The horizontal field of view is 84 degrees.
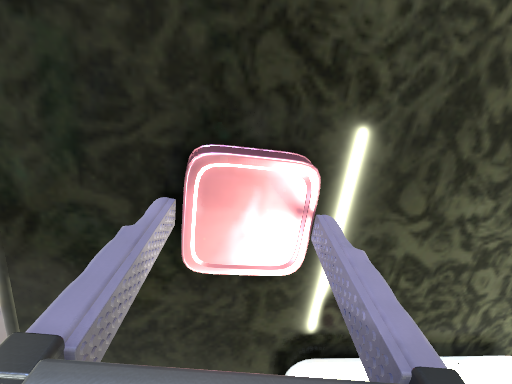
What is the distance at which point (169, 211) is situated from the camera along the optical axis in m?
0.149

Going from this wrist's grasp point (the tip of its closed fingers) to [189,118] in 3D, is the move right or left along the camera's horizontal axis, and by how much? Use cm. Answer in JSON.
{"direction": "left", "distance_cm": 3.0}

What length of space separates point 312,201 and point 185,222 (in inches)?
2.88

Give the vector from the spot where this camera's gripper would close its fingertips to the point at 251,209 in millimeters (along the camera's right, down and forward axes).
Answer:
(4, -6, -5)

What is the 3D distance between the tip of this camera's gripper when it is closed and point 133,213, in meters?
0.068

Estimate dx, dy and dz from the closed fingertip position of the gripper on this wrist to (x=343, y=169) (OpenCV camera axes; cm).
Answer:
(6.1, -3.0, 1.2)

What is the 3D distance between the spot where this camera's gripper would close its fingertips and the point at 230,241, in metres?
0.016

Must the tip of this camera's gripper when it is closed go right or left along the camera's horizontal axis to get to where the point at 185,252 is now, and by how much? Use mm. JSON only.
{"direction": "left", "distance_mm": 35}

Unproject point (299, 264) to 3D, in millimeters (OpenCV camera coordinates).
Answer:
(27, 46, 179)

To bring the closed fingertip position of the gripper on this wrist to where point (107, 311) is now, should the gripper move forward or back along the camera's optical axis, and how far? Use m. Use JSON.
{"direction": "back", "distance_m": 0.083}

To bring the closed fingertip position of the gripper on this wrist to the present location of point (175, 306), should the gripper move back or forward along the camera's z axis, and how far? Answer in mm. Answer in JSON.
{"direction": "forward", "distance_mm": 33}

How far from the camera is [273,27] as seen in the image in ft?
0.480

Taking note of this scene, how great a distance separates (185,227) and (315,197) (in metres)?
0.076

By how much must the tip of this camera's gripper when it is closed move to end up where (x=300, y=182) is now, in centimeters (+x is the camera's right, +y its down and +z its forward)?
(3.1, -2.1, -0.7)

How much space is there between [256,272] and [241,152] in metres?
0.075

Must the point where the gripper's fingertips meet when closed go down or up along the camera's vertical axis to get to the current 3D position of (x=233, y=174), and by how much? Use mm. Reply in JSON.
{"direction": "up", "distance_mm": 26}

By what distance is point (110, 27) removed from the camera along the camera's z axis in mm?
137

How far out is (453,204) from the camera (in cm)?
19.9

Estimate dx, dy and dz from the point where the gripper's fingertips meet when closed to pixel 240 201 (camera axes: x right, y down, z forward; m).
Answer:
(-0.003, -0.011, -0.008)

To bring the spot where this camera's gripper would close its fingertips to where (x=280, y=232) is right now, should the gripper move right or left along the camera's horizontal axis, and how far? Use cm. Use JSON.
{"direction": "right", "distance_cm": 2.1}
